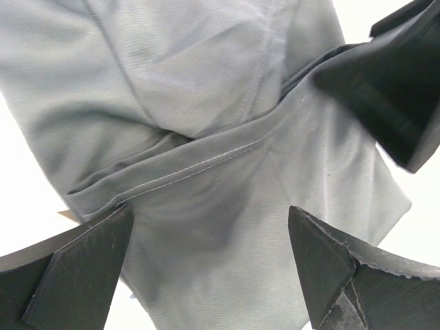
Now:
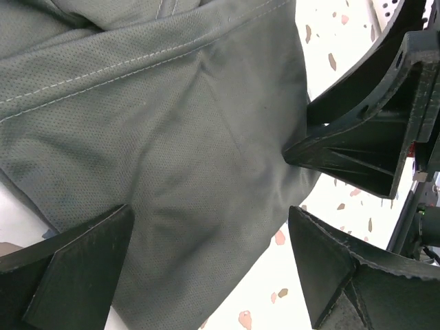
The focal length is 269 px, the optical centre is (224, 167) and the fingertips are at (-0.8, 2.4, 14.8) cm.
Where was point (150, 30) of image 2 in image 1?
[227, 137]
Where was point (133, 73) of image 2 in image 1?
[207, 168]
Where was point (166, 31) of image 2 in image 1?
[240, 136]
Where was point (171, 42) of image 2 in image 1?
[244, 142]
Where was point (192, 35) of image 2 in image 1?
[264, 131]
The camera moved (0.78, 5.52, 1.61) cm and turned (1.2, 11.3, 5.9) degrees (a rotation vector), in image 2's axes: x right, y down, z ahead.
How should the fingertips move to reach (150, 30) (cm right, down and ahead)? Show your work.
Same point in image 1: (227, 137)
Lens distortion: small
Corrected for the turn = (227, 137) rotated by (-1.2, -11.3, -5.9) degrees = (171, 145)
Parallax in y = 145 - 30 = 115 px
Pixels from centre = 145 - 167 = -22 px
Depth = (focal length · move down - pixels from centre · move ahead) / parallax = (269 · 5.52 - (-22) · 1.61) / 115 = (1484.88 - (-35.42)) / 115 = 1520.3 / 115 = 13.2 cm
Right of the camera = (x - centre x) · depth / focal length = (150 - 224) · 13.2 / 269 = -3.6 cm
Down from the camera = (y - centre y) · depth / focal length = (30 - 167) · 13.2 / 269 = -6.7 cm
From the fingertips = (right, down, depth) - fingertips = (-3.6, -6.7, 13.2) - (-0.8, 2.4, 14.8) = (-2.8, -9.1, -1.6) cm
If I closed now, would that point be between the fingertips? no
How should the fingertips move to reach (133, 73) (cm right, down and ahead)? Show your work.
Same point in image 1: (207, 168)
Lens distortion: small
Corrected for the turn = (207, 168) rotated by (-1.2, -11.3, -5.9) degrees = (153, 178)
Parallax in y = 178 - 73 = 105 px
Pixels from centre = 178 - 167 = 11 px
Depth = (focal length · move down - pixels from centre · move ahead) / parallax = (269 · 5.52 - 11 · 1.61) / 105 = (1484.88 - 17.71) / 105 = 1467.17 / 105 = 14.0 cm
Right of the camera = (x - centre x) · depth / focal length = (133 - 224) · 14.0 / 269 = -4.7 cm
Down from the camera = (y - centre y) · depth / focal length = (73 - 167) · 14.0 / 269 = -4.9 cm
From the fingertips = (right, down, depth) - fingertips = (-4.7, -4.9, 14.0) - (-0.8, 2.4, 14.8) = (-3.9, -7.3, -0.8) cm
If I closed now, would that point be between the fingertips? no
